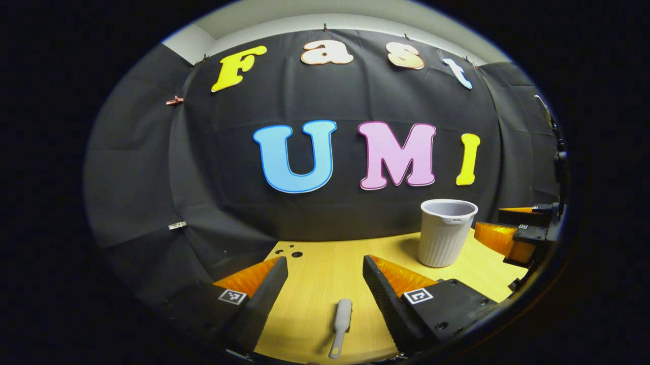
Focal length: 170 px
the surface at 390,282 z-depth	0.095 m
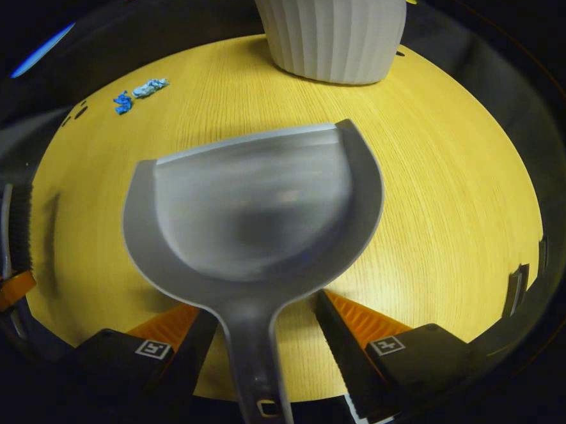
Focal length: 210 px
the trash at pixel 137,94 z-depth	0.220 m
